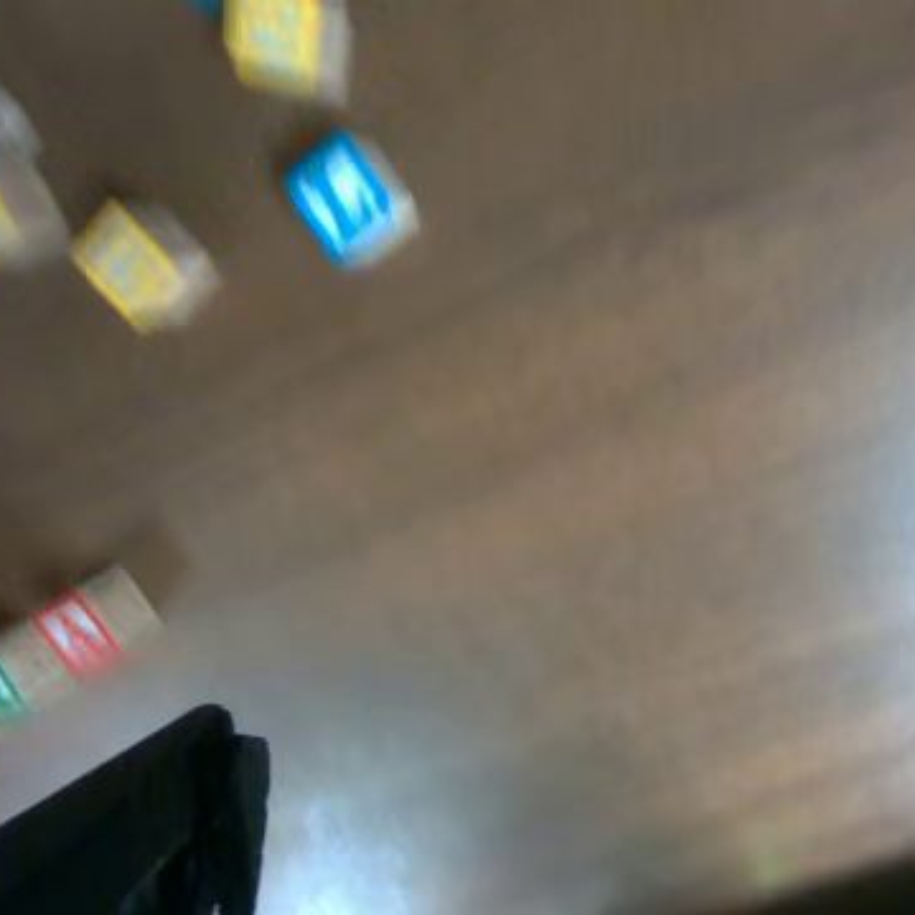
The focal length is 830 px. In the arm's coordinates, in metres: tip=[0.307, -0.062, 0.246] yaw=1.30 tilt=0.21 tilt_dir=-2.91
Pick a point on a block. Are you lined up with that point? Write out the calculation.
Block: at (352, 199)
Going straight down, the gripper lands at: (634, 389)
Gap right in the picture: about -0.105 m
Gap up in the picture: about 0.075 m
Picture right, in the arm's axes = (cos(yaw), sin(yaw)) = (cos(1.30), sin(1.30)) = (0.267, 0.964)
Picture up, in the arm's axes = (-sin(yaw), cos(yaw)) = (-0.964, 0.267)
Move = gap right * picture right + gap up * picture up = -0.105 * (0.267, 0.964) + 0.075 * (-0.964, 0.267) = (-0.100, -0.081) m
Target = tip + move = (0.307, -0.062) + (-0.100, -0.081) = (0.207, -0.143) m
Length of the move = sqrt((-0.100)^2 + (-0.081)^2) = 0.129 m
Lined up (within 0.02 m)? 0.129 >= 0.02, so no
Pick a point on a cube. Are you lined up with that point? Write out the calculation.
Cube: at (296, 49)
Going straight down, the gripper lands at: (634, 389)
Gap right in the picture: about -0.124 m
Gap up in the picture: about 0.128 m
Picture right, in the arm's axes = (cos(yaw), sin(yaw)) = (cos(1.30), sin(1.30)) = (0.267, 0.964)
Picture up, in the arm's axes = (-sin(yaw), cos(yaw)) = (-0.964, 0.267)
Move = gap right * picture right + gap up * picture up = -0.124 * (0.267, 0.964) + 0.128 * (-0.964, 0.267) = (-0.157, -0.085) m
Target = tip + move = (0.307, -0.062) + (-0.157, -0.085) = (0.150, -0.147) m
Length of the move = sqrt((-0.157)^2 + (-0.085)^2) = 0.179 m
Lined up (within 0.02 m)? 0.179 >= 0.02, so no
